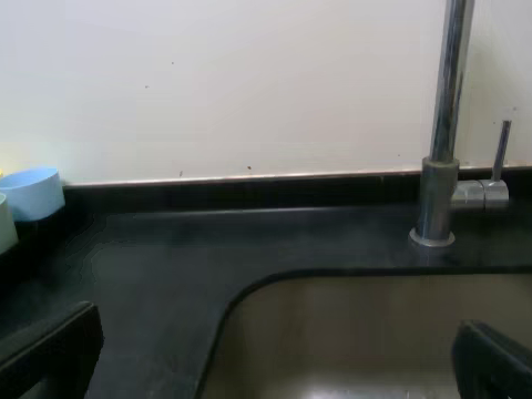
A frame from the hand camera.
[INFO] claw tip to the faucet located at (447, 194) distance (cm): 28.6
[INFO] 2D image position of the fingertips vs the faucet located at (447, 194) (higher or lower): lower
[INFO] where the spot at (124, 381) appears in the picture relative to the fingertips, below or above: below
